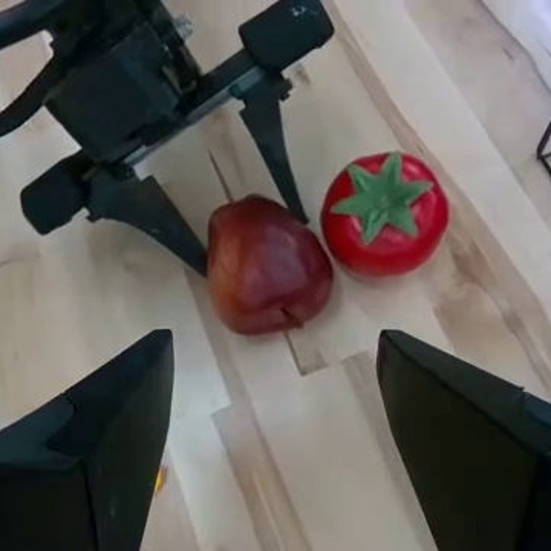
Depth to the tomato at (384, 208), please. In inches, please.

10.0 inches

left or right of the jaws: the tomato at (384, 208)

right

